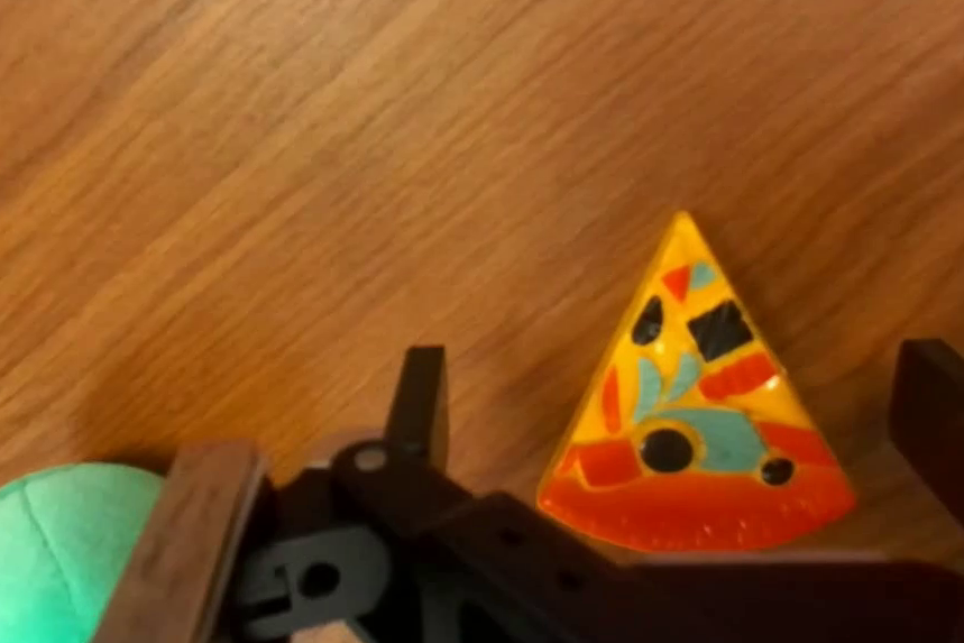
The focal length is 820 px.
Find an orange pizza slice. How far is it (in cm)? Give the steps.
Location: (692, 466)
Opposite edges: (605, 359), (847, 481)
Size in pixels = sqrt((847 - 605)^2 + (481 - 359)^2) = 271 px
True size: about 5.3 cm
Depth = focal length * true size / size in pixels = 820 * 5.3 / 271 = 16.0 cm
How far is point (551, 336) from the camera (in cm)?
17.9
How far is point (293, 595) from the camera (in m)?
0.11
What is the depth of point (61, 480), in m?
0.18
